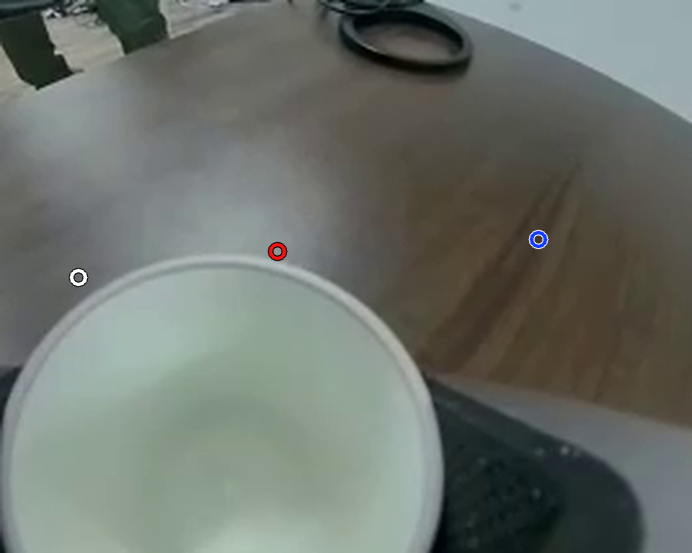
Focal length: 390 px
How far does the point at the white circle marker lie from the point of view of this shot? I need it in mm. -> 166 millimetres.
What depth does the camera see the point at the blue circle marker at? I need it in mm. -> 241 millimetres.
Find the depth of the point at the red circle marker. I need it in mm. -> 202 millimetres.
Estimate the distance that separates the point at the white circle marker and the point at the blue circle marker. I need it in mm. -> 261 millimetres.
